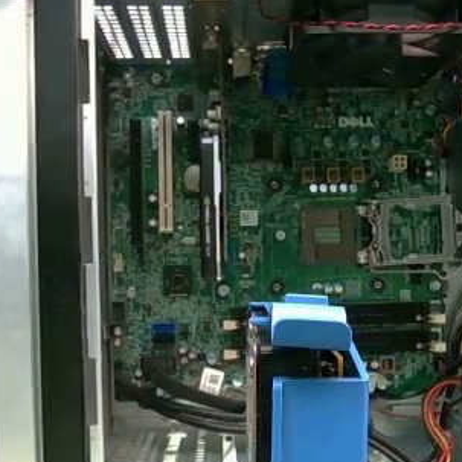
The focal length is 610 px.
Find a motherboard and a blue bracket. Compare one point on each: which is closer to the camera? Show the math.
Motherboard: at (252, 195), depth ~ 44.1 cm
Blue bracket: at (319, 413), depth ~ 11.8 cm
Depths: 11.8 < 44.1
Closer: blue bracket
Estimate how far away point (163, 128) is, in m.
0.424
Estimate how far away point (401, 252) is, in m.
0.445
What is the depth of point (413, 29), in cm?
30.1
